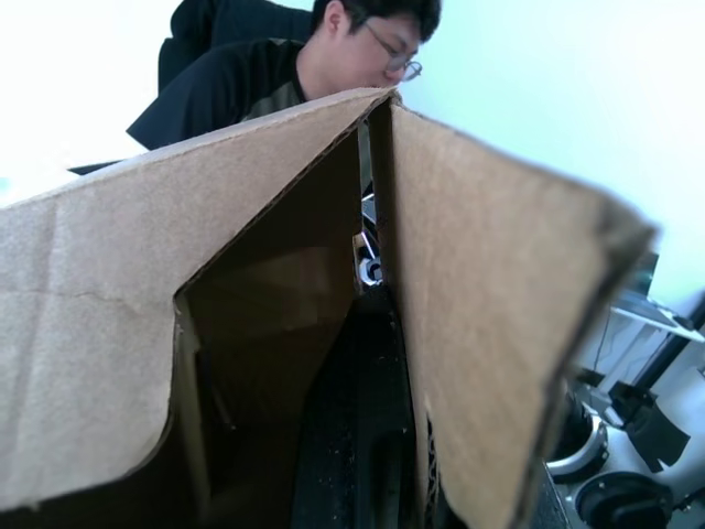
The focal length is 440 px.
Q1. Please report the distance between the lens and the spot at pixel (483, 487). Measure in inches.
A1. ~2.7 in

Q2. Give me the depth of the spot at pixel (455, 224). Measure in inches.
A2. ~2.9 in

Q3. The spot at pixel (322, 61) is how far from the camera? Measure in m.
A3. ~0.842 m

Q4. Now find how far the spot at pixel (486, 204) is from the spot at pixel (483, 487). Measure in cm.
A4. ~4.4 cm

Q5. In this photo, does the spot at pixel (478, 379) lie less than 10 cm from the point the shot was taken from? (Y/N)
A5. Y

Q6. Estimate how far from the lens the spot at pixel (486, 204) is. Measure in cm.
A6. ~6.3 cm

